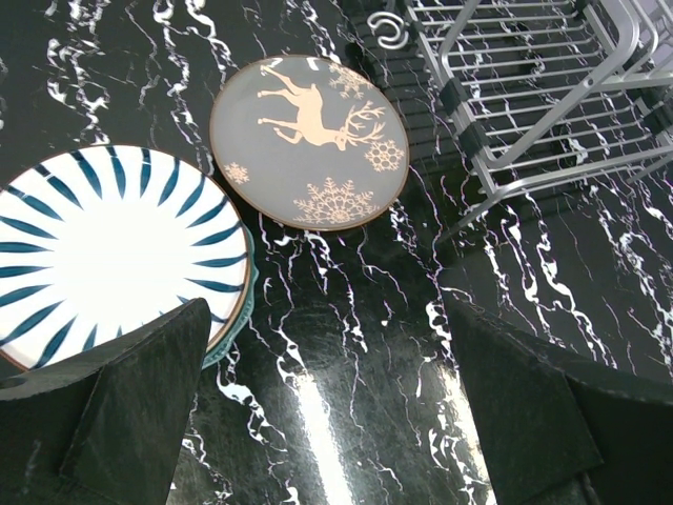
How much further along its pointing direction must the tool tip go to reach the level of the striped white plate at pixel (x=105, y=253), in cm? 13 cm
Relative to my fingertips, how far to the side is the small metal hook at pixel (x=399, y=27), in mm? 68 mm right
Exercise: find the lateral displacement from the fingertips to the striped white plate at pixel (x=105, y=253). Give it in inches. 7 in left
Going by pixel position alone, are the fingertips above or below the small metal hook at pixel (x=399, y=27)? below
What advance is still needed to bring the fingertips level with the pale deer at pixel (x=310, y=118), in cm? 33 cm
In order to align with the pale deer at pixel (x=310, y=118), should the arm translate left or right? left
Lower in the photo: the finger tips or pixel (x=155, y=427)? pixel (x=155, y=427)
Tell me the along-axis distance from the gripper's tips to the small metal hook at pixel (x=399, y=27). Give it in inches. 16 in
